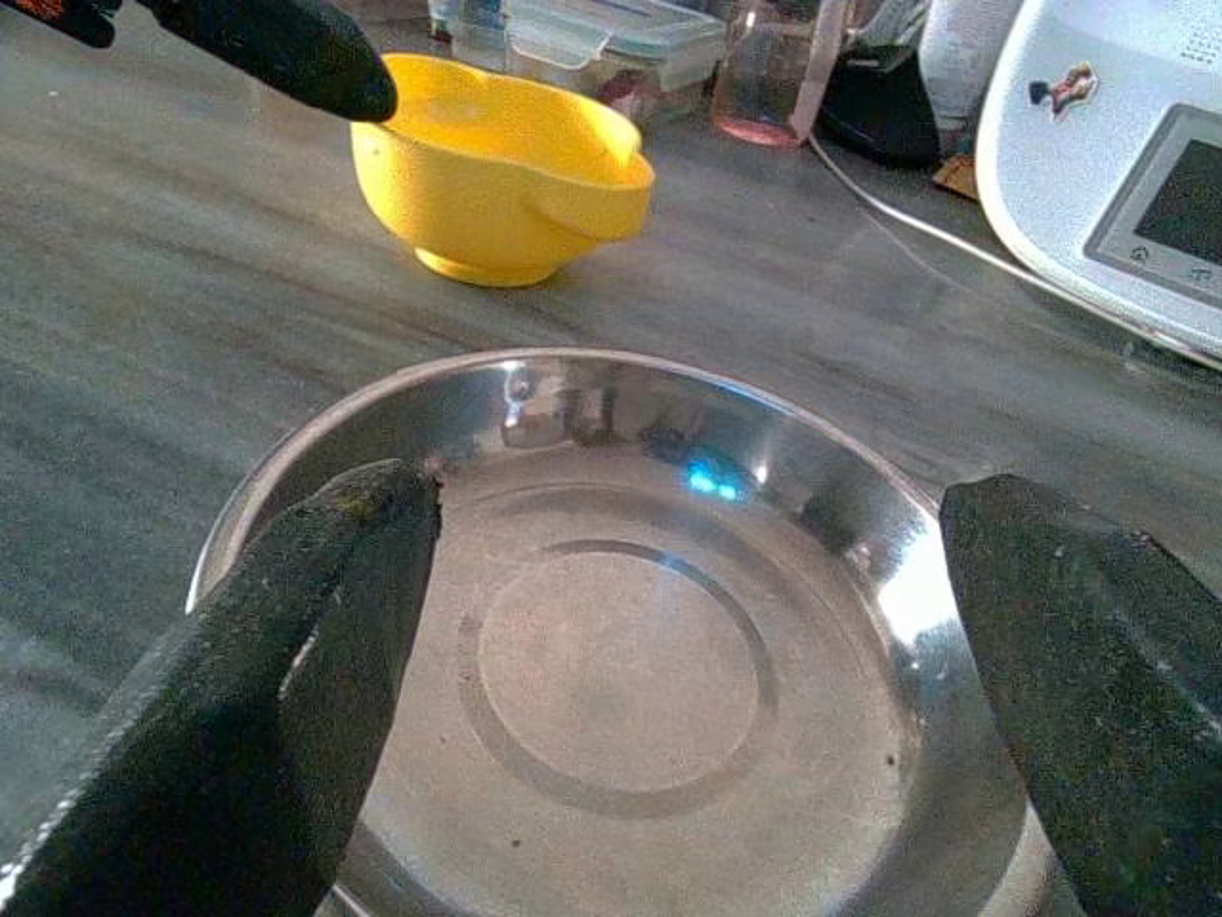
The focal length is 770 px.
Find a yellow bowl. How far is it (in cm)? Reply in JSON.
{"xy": [503, 176], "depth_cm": 24.4}
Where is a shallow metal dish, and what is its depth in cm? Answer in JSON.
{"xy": [694, 696], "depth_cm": 16.6}
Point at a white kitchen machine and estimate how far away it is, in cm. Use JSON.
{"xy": [1100, 123], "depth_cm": 37.4}
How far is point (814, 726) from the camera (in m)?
0.164
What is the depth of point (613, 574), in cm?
18.7
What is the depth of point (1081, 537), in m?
0.077
